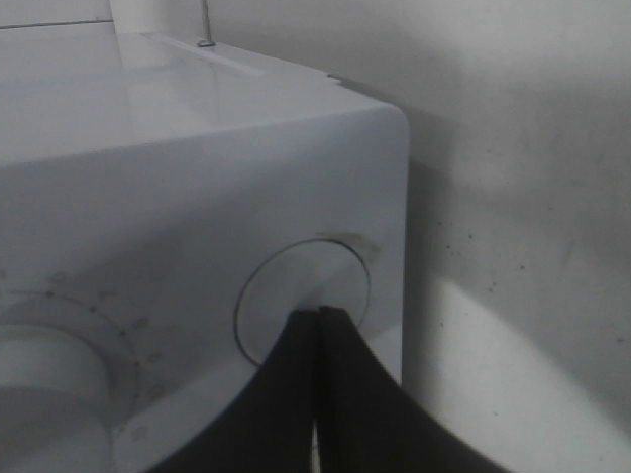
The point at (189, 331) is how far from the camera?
~0.113 metres.
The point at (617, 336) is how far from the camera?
~0.100 metres.
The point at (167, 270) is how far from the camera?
~0.106 metres.
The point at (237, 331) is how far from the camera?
~0.119 metres.
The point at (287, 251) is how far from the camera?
~0.117 metres.
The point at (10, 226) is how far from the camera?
~0.090 metres.
